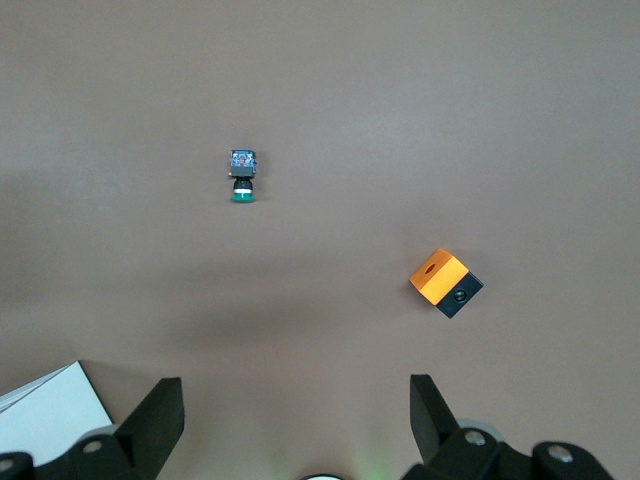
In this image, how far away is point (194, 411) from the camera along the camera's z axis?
0.68 meters

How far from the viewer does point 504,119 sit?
23.39 inches

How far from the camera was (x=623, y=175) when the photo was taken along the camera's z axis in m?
0.60

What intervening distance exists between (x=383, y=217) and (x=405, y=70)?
22.7 cm

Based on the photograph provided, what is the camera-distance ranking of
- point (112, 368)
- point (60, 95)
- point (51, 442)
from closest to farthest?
1. point (51, 442)
2. point (60, 95)
3. point (112, 368)

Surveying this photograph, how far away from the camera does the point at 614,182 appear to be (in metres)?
0.60

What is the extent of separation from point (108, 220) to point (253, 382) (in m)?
0.37

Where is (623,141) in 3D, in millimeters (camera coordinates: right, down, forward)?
(466, -155, 593)

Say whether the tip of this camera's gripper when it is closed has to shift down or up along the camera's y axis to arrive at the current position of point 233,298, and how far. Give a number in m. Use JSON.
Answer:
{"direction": "down", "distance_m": 0.036}

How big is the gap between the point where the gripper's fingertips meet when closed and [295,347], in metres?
0.51

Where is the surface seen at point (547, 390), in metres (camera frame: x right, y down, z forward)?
(0.386, 0.256, 0.658)

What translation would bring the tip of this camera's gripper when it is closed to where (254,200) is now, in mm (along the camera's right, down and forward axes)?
(-98, -126, 459)

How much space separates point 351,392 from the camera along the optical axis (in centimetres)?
66.9

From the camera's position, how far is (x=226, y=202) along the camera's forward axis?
626 mm

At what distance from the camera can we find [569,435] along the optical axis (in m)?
0.67

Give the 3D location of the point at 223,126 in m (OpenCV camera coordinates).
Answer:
(-0.156, -0.181, 0.609)

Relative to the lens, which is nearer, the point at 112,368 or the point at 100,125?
the point at 100,125

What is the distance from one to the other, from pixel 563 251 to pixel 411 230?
24.9 cm

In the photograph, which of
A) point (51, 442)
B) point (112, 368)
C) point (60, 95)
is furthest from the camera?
point (112, 368)

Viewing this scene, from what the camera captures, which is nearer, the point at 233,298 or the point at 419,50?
the point at 419,50

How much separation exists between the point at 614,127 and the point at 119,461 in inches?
29.14

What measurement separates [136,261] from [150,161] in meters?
0.17

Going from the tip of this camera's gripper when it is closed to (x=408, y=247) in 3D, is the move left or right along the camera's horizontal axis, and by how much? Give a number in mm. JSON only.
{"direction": "right", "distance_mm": 150}

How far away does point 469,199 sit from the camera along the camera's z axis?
0.61 metres

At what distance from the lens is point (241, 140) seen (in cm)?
61.1

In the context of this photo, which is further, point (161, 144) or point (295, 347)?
point (295, 347)

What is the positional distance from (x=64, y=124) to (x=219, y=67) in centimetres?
26.8
